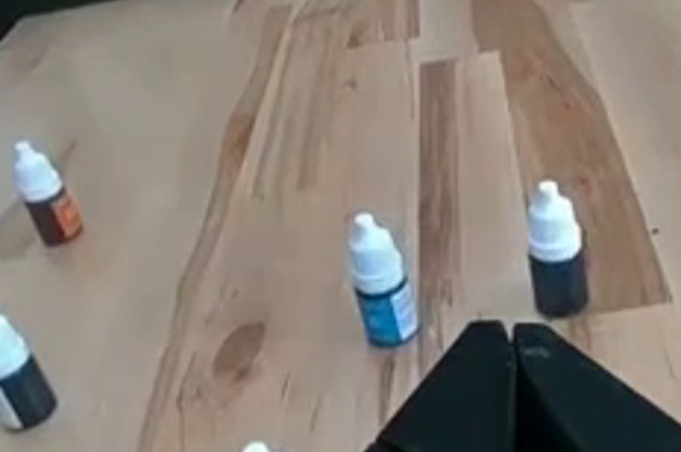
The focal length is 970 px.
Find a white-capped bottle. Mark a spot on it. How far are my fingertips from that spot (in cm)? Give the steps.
Where the fingertips would meet: pixel (503, 361), depth ≈ 10.9 cm
White-capped bottle: pixel (559, 256), depth ≈ 31.8 cm
Forward = object depth − fingertip depth = 31.8 − 10.9 = 20.9 cm
Right of the fingertips ≈ 3.9 cm
Down from the fingertips ≈ 0.1 cm
Straight-line distance = √(forward² + right² + down²) = √(20.9² + 3.9² + 0.1²) = 21.3 cm
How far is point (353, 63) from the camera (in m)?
0.553
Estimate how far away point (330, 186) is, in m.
0.439
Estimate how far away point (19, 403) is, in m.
0.329
